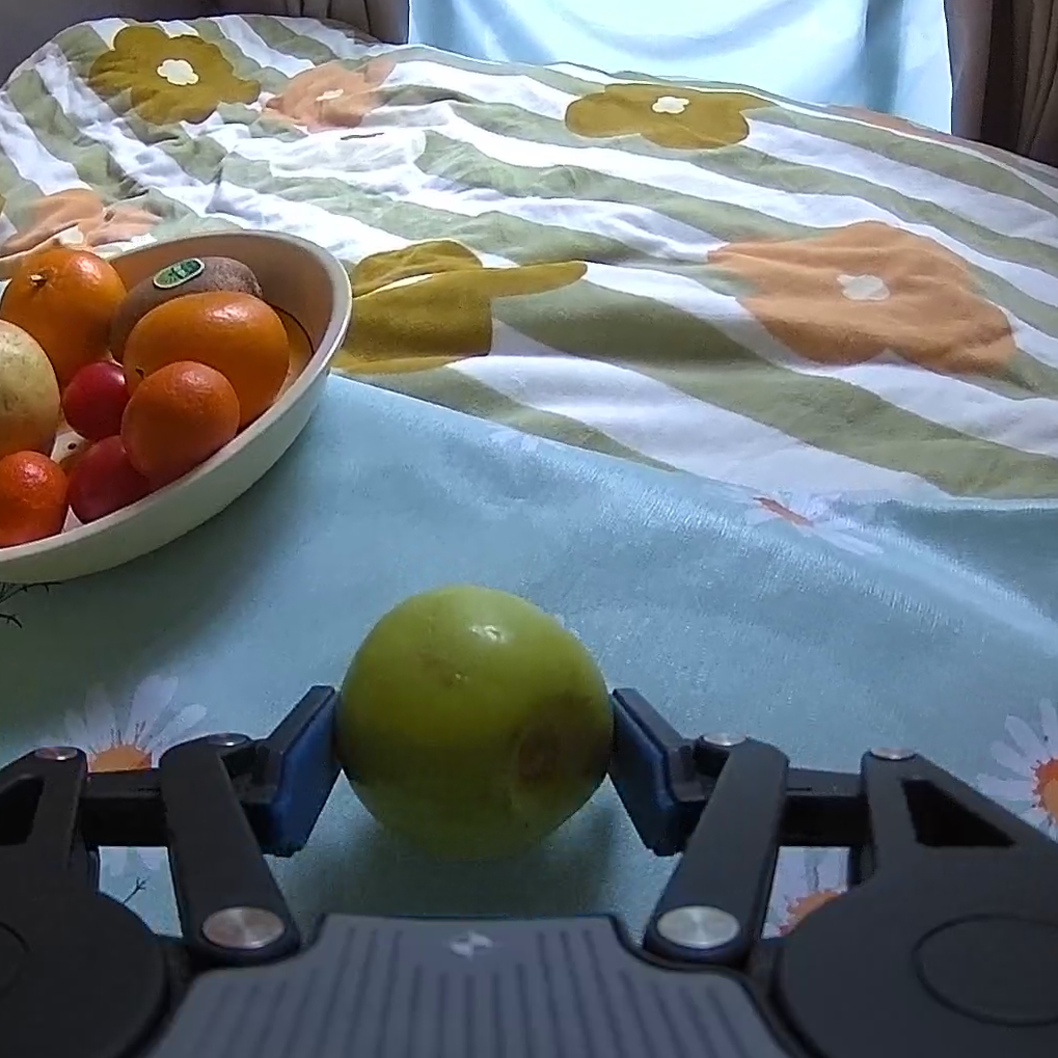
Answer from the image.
Q: Looking at the picture, would you say the small red fruit located at 92,404 is left or right of the large green fruit located at 472,713?
A: Left.
Q: To get to the large green fruit located at 472,713 in this view, which way must the white bowl located at 300,277 slide, left or right?
A: Right.
Q: Is the large green fruit located at 472,713 too big across to fit between gripper fingers set to 7.2 centimetres?
A: No.
Q: Please state whether the white bowl located at 300,277 is down or up from the large green fruit located at 472,713 in the image frame.
A: Up.
Q: The small red fruit located at 92,404 doesn't move. Which direction in the frame, up or down, does the large green fruit located at 472,713 have to travel to reach it?
A: Up.
Q: If a person carried the small red fruit located at 92,404 to the large green fruit located at 472,713, would they be moving it farther from the camera or closer to the camera?
A: Closer.
